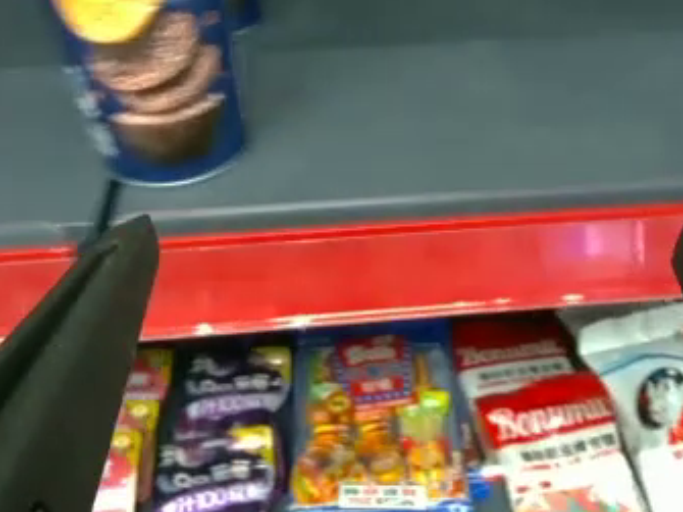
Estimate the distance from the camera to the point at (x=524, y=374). 66.0 centimeters
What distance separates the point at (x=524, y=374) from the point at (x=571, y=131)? 41.0 centimeters
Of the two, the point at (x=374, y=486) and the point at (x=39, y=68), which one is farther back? The point at (x=374, y=486)
